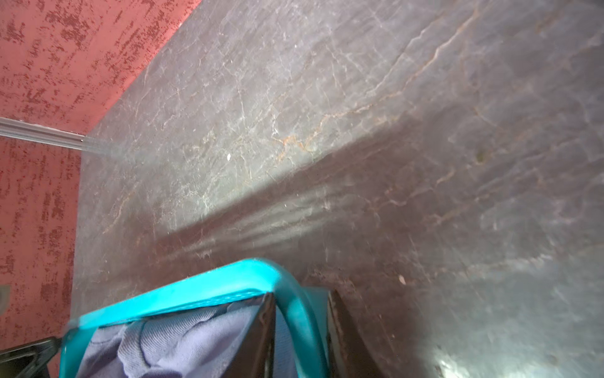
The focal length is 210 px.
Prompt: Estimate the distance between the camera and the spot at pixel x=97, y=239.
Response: approximately 0.521 m

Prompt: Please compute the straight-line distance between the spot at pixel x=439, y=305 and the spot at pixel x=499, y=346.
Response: approximately 0.034 m

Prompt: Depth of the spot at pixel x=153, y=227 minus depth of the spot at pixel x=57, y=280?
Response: approximately -0.224 m

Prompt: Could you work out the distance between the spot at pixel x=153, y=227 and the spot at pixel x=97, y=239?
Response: approximately 0.281 m

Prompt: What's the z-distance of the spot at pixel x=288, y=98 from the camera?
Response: approximately 0.242 m

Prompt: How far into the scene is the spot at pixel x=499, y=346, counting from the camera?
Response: approximately 0.131 m

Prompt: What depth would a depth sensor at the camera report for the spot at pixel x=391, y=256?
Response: approximately 0.168 m

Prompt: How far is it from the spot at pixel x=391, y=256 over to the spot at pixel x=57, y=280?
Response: approximately 0.898 m

